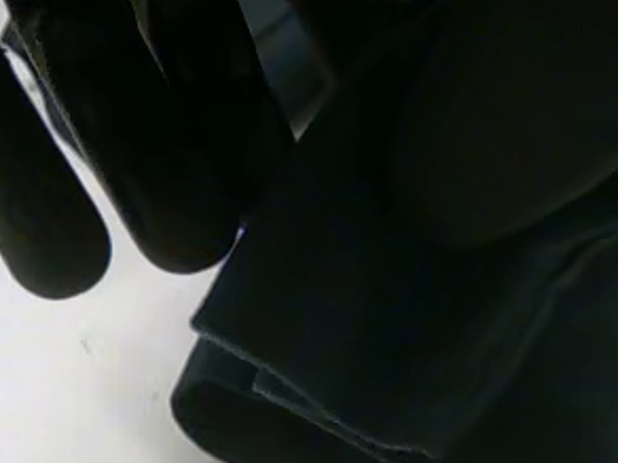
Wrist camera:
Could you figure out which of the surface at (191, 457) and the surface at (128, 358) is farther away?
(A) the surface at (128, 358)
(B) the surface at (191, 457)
A
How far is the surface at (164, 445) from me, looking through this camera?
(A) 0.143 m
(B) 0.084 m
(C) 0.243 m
C
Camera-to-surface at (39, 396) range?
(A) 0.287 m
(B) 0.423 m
A
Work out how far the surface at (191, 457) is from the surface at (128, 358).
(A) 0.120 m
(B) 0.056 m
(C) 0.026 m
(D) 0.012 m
B
